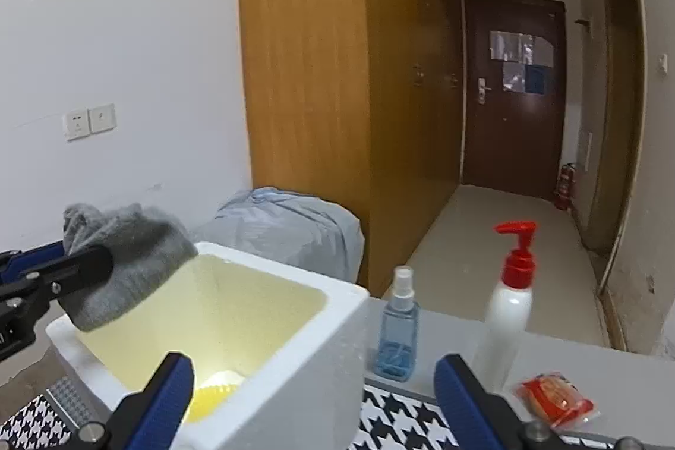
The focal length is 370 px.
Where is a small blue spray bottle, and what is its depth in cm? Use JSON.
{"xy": [400, 317], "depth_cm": 35.0}
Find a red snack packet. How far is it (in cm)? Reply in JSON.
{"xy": [551, 398], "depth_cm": 29.8}
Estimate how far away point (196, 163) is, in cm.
136.9
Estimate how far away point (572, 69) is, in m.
2.44
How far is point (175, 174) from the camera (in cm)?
128.8
